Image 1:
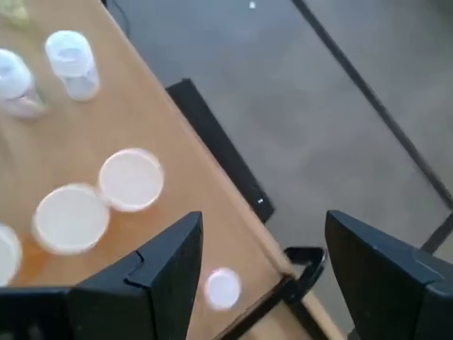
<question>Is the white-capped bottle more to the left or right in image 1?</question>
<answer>left</answer>
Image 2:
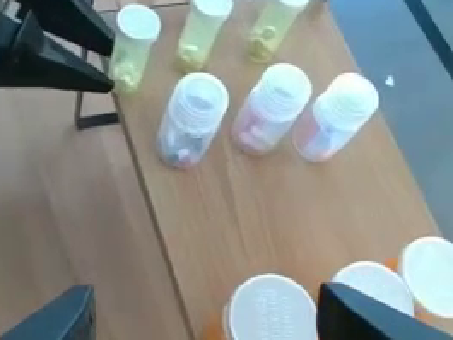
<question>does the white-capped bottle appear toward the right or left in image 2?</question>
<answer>right</answer>
